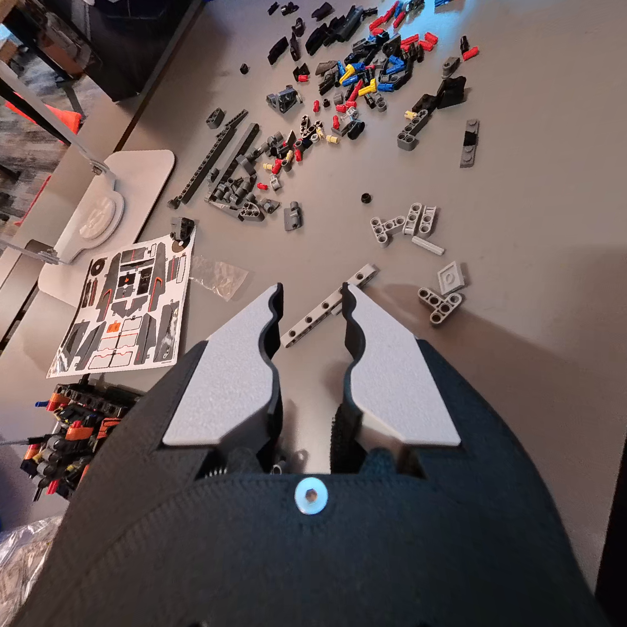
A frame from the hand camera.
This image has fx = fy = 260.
**Question:** What distance is the surface at 72,329 from the camera at? Use inches.
**Answer:** about 11.4in

**Question:** camera to the surface at 97,69 distance pls
Use inches.
**Answer:** about 15.9in

**Question:** Let me check the distance from the surface at 515,260 to the surface at 122,357. Use inches.
**Answer:** about 12.9in

**Question:** How far away from the viewer does the surface at 122,357 sit? Use inches.
**Answer:** about 9.9in

**Question:** How far back from the lens is the surface at 577,60? Use inches.
**Answer:** about 7.2in

**Question:** Depth-wise, which is further back, the surface at 555,407 or the surface at 195,7?
**Answer:** the surface at 195,7

**Question:** distance camera the surface at 515,260
Use inches.
**Answer:** about 6.4in

